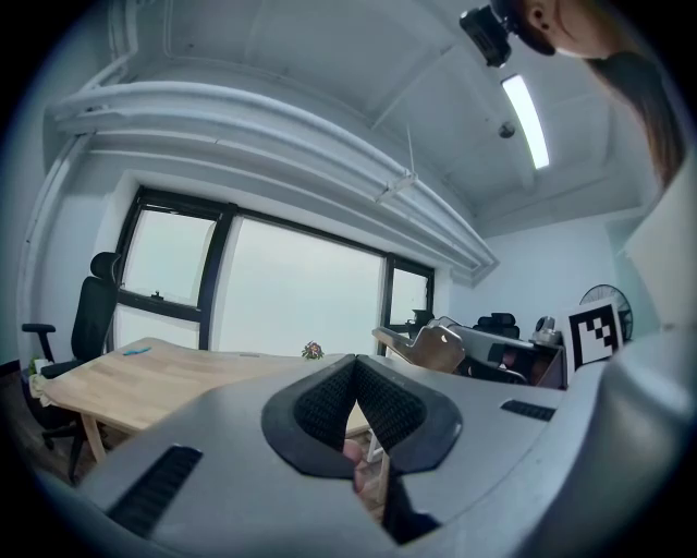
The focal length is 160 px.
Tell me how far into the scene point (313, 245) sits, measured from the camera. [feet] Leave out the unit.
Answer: 4.9
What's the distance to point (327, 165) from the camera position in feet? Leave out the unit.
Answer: 3.1
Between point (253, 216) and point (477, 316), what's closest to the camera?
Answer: point (253, 216)
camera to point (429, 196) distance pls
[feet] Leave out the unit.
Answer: 3.7
